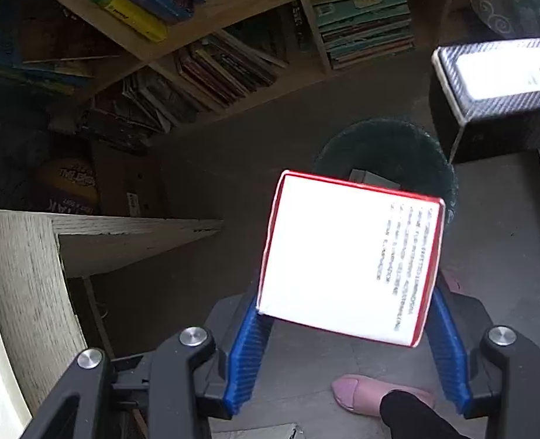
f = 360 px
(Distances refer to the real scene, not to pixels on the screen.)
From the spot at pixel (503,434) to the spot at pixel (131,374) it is 0.08 m.
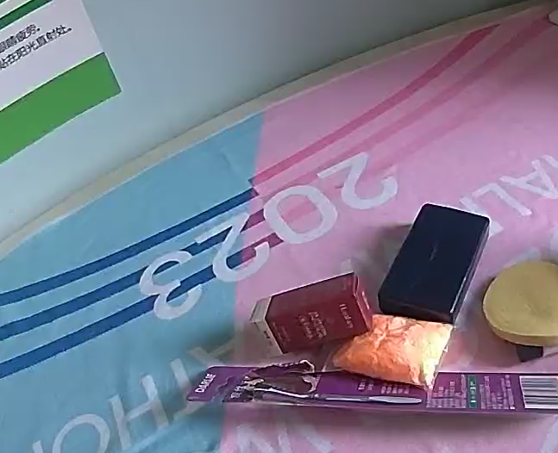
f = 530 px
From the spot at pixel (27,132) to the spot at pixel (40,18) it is 0.12 m.
